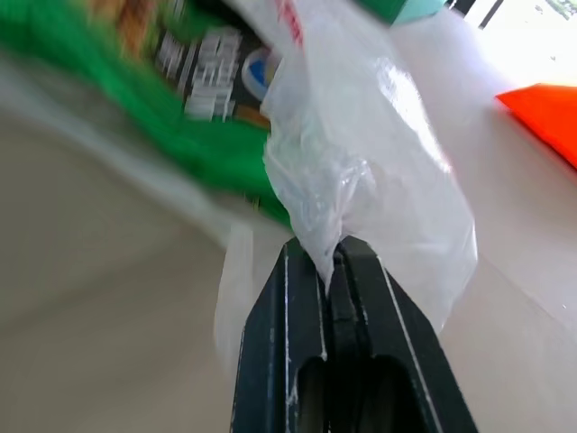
How much distance separates the camera from the surface at (196,59)?
a. 10 cm
b. 15 cm
c. 23 cm
d. 6 cm
-> b.
What's the camera depth reading for the surface at (246,119)?
a. 28 cm
b. 14 cm
c. 57 cm
d. 113 cm
-> b.
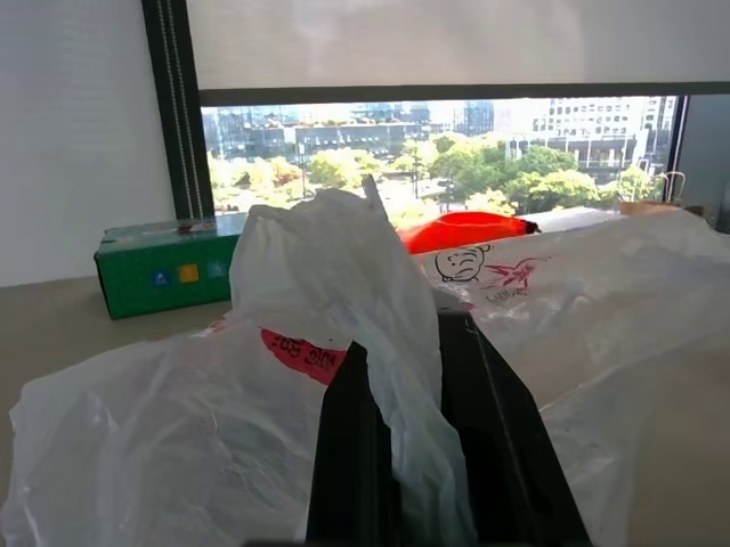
How much distance separates the camera from the surface at (472,380)?
a. 3 cm
b. 2 cm
c. 7 cm
d. 5 cm
-> c.
What's the camera depth reading for the surface at (334,295)?
a. 21 cm
b. 33 cm
c. 8 cm
d. 13 cm
-> c.
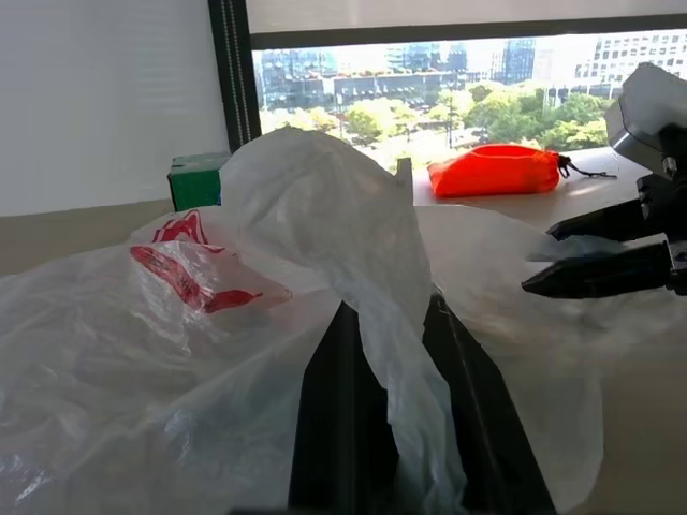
How much distance separates the camera from the surface at (409,265)?
a. 7 cm
b. 5 cm
c. 3 cm
d. 2 cm
-> a.
What's the camera depth reading for the surface at (119,431)?
a. 9 cm
b. 5 cm
c. 34 cm
d. 18 cm
-> a.
